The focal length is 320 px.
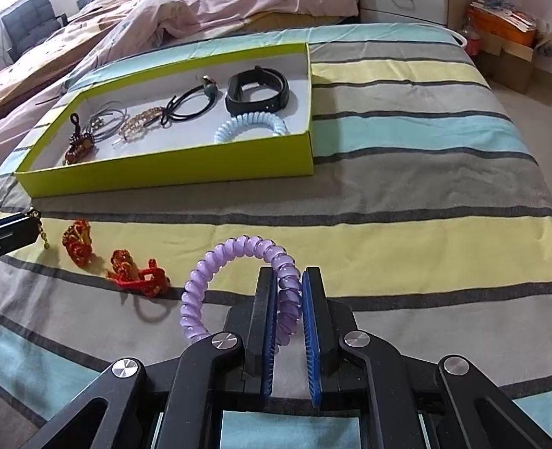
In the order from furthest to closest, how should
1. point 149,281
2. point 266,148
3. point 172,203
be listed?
point 172,203, point 266,148, point 149,281

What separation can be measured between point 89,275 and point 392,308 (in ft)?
0.60

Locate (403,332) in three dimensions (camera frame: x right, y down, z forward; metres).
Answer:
(0.058, 0.051, 0.134)

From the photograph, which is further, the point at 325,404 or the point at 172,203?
the point at 172,203

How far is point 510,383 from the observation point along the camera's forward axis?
10.3cm

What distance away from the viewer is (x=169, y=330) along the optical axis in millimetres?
155

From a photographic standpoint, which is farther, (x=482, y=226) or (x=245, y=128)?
(x=245, y=128)

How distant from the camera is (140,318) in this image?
162 millimetres

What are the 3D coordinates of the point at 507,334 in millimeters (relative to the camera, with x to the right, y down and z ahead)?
(109, 56, 118)

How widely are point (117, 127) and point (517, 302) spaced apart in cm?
35.4

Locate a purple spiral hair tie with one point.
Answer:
[236,285]

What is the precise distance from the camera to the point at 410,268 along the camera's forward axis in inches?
6.02

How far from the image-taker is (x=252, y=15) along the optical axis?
857 mm

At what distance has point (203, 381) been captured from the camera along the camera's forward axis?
0.07 m

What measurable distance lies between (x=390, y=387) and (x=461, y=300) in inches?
3.82

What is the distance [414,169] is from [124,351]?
20.2cm

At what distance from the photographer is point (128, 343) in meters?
0.15

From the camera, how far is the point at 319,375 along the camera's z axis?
0.07 metres
